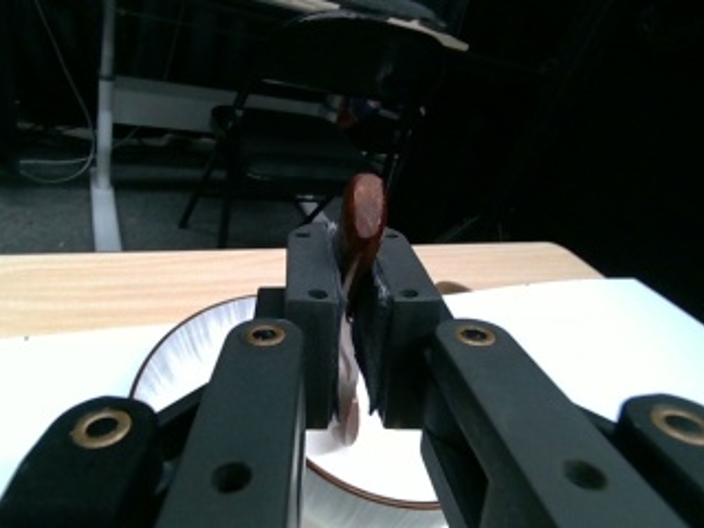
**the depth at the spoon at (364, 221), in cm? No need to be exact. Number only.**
9

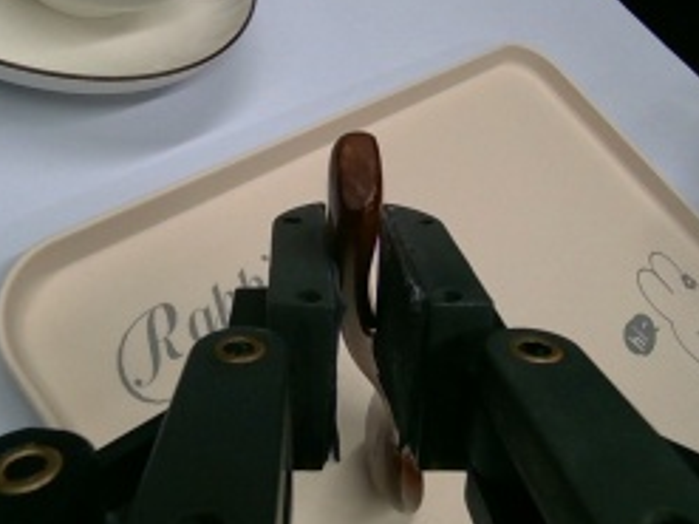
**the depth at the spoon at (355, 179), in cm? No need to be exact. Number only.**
9

